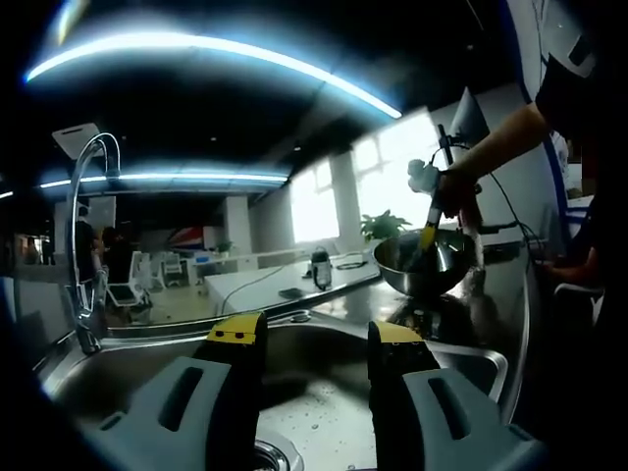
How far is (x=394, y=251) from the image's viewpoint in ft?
1.654

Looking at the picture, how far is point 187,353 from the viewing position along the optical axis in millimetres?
254

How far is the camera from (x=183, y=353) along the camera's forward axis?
24.9cm

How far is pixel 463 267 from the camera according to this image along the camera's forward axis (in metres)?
0.305

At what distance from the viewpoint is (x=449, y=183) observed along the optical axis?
1.198 ft

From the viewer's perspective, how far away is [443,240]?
1.458 ft

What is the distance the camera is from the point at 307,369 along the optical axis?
0.330 meters

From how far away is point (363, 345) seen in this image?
0.879 feet

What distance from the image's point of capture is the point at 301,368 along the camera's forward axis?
330 mm
